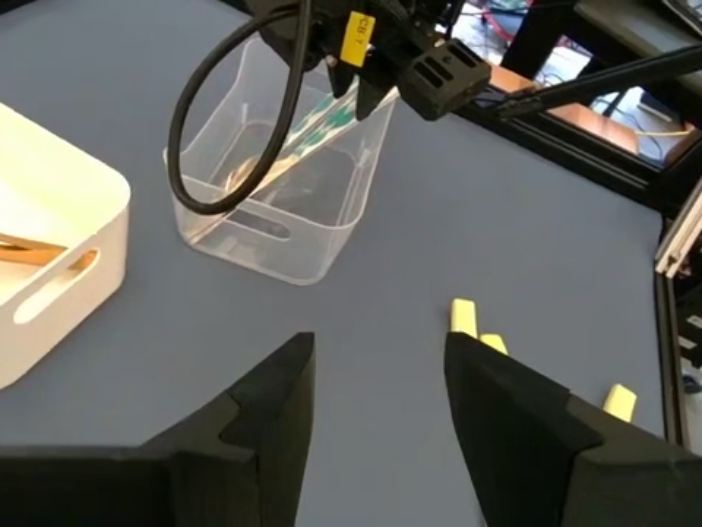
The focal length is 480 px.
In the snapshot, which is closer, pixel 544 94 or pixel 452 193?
pixel 452 193

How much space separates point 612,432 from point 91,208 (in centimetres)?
32.8

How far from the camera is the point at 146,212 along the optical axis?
0.37m

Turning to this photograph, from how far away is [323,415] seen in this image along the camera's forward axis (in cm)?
31.4

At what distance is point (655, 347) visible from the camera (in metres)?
0.44

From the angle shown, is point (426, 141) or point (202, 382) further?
point (426, 141)

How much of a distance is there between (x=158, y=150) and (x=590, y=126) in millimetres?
549

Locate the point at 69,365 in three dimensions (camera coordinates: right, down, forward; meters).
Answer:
(-0.175, 0.063, 0.285)

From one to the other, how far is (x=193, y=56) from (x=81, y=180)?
27.0 cm

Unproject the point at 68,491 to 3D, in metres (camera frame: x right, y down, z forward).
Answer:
(-0.022, 0.017, 0.035)

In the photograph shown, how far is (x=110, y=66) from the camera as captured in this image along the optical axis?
0.46 m

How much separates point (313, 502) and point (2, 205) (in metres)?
0.30

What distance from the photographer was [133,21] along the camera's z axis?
513 millimetres

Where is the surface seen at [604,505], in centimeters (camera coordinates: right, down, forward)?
(2.9, 2.7, 5.4)

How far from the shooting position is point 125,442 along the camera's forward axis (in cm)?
26.8

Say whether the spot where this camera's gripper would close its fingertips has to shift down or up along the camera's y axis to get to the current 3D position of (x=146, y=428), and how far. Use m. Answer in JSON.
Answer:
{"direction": "down", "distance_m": 0.078}

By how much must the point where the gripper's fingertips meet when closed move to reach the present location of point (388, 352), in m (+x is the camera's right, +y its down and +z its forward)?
(0.021, 0.046, 0.247)

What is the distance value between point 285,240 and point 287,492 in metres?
0.26

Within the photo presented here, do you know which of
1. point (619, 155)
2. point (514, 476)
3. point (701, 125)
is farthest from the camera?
point (701, 125)

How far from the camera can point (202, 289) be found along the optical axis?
343mm

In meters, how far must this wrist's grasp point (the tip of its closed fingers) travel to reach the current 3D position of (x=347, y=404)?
0.23

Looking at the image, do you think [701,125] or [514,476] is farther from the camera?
[701,125]

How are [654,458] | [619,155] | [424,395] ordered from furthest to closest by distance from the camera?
1. [619,155]
2. [424,395]
3. [654,458]

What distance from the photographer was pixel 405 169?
0.49 metres

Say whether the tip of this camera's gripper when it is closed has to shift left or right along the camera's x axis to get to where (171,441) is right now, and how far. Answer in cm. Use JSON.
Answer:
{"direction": "left", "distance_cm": 2.9}

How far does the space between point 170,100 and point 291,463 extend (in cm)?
45.5

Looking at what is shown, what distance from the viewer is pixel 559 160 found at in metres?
0.57
